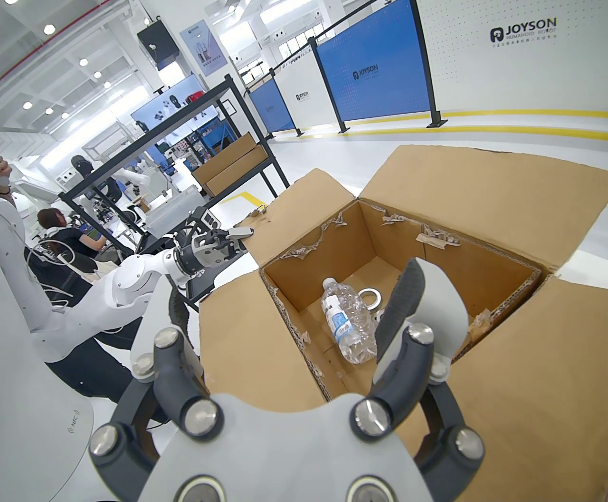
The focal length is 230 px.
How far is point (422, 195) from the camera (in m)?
0.331
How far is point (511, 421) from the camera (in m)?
0.151
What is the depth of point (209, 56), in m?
3.174
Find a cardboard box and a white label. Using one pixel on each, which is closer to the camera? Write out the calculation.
Cardboard box: pixel (254, 157), depth: about 97.1 cm
White label: pixel (338, 323), depth: about 37.5 cm
Depths: 37.5 < 97.1
Answer: white label
